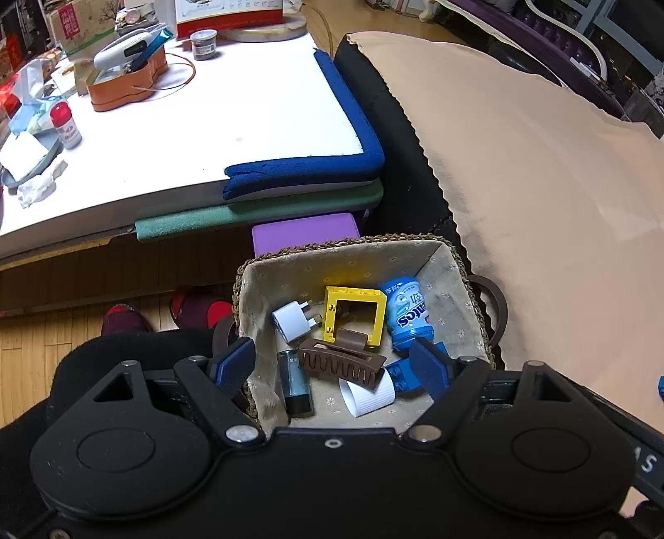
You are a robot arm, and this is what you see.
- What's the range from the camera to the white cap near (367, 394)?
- 27.2 cm from the camera.
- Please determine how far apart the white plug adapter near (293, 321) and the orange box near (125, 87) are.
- They're about 46.8 cm apart.
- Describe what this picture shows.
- A black gripper with blue tips is held over a fabric-lined basket of small items, beside a cluttered white table and a wide beige surface.
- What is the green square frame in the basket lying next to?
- The frame is yellow, not green; it's beside a blue bottle.
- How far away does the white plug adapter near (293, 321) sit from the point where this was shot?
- 30.3 cm.
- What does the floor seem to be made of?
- It seems to be made of wood or a wood-look material.
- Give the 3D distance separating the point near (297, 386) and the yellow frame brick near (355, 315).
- I'd say 9.6 cm.
